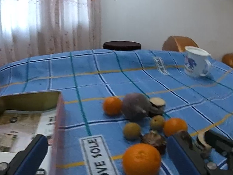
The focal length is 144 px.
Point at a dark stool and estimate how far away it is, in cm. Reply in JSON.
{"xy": [122, 45], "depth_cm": 208.7}
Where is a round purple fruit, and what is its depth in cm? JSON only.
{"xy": [135, 106], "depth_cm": 23.0}
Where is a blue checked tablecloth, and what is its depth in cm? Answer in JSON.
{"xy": [87, 79], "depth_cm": 41.4}
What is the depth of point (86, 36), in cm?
206.3
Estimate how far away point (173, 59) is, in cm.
51.8
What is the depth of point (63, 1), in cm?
137.9
